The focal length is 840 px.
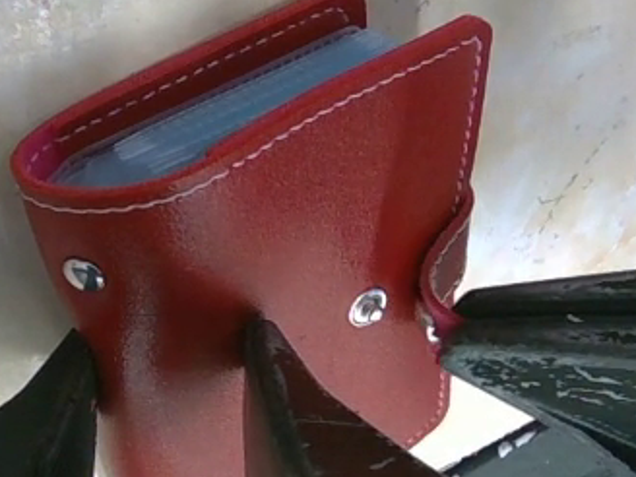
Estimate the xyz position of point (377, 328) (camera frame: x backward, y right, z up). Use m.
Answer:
(-0.167, 0.011, -0.017)

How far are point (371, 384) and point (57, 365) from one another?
77 millimetres

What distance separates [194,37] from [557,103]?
4.10 inches

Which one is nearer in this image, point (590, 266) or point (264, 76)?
point (264, 76)

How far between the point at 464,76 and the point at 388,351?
5.9 cm

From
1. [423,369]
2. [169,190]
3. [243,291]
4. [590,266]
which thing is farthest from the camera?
[590,266]

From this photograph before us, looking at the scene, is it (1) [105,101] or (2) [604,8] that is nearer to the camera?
(1) [105,101]

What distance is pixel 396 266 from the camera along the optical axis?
0.525 ft

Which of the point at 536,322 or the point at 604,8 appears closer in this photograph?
the point at 536,322

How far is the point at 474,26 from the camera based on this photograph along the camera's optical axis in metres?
0.14

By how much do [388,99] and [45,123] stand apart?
2.07 inches

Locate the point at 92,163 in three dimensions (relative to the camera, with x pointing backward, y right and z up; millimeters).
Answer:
(-122, -34, 11)

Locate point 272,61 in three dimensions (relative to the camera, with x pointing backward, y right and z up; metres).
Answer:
(-0.138, -0.008, 0.029)

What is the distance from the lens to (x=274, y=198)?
0.13 metres

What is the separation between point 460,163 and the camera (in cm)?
15.5

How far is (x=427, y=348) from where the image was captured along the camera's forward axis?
0.18 meters

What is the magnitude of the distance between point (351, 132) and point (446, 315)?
0.04m

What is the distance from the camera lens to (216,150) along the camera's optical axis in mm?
117

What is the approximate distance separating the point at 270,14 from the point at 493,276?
113mm

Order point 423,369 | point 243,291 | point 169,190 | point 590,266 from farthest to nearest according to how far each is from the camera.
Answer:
point 590,266, point 423,369, point 243,291, point 169,190

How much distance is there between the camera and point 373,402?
0.18 meters

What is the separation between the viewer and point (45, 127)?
0.390ft

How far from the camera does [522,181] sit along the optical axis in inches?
8.34
